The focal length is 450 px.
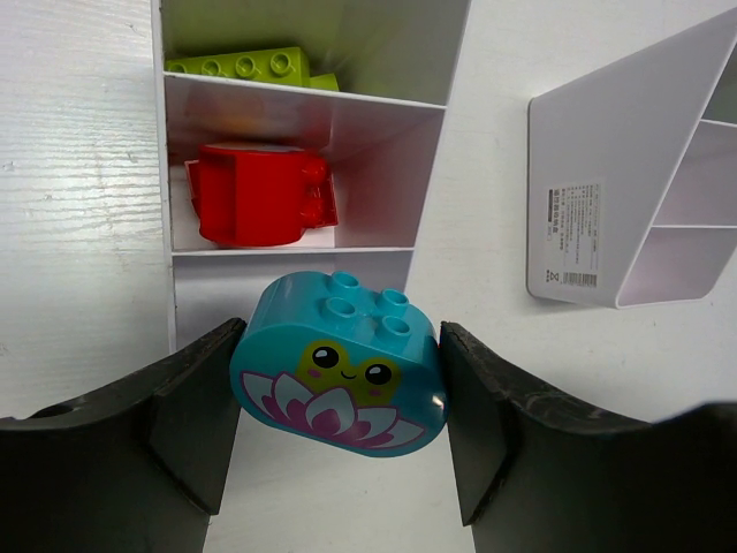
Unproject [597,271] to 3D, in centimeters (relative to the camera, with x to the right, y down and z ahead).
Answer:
(14.2, -0.6, 27.0)

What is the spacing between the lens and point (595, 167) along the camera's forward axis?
10.56 inches

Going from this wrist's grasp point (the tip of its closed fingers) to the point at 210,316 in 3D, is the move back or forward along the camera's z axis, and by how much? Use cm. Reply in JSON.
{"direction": "forward", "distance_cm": 8.9}

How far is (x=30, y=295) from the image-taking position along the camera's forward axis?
209 mm

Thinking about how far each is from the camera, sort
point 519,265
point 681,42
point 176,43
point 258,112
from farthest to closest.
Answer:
point 519,265, point 681,42, point 176,43, point 258,112

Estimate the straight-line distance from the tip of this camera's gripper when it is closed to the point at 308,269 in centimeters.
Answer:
11.3

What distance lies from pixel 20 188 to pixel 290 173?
140mm

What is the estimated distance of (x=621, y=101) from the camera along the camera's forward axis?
0.25 m

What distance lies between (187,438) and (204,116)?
0.11 meters

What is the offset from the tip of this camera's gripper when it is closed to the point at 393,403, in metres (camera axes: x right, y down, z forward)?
(0.014, 0.016, -0.030)

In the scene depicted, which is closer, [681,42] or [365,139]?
[365,139]

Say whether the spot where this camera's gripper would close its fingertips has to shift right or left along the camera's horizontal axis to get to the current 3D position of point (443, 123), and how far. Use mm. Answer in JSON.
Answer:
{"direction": "right", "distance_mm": 35}

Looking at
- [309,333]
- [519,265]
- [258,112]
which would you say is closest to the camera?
[309,333]

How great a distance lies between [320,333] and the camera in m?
0.11

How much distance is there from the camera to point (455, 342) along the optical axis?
12.1 cm

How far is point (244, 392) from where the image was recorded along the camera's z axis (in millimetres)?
120

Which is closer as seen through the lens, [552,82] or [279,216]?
[279,216]

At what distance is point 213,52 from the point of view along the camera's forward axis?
0.683ft

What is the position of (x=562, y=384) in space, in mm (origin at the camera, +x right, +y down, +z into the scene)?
(157, 80, 347)

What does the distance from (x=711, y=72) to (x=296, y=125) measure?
7.66 inches

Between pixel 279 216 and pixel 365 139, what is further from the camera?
pixel 365 139

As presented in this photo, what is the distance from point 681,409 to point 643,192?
0.899ft

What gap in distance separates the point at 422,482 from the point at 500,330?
117 mm

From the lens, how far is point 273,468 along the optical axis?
261 millimetres

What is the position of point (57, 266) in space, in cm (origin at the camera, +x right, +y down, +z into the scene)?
(-14.4, -0.7, 21.3)

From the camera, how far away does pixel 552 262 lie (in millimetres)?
303

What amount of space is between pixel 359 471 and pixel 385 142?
200 mm
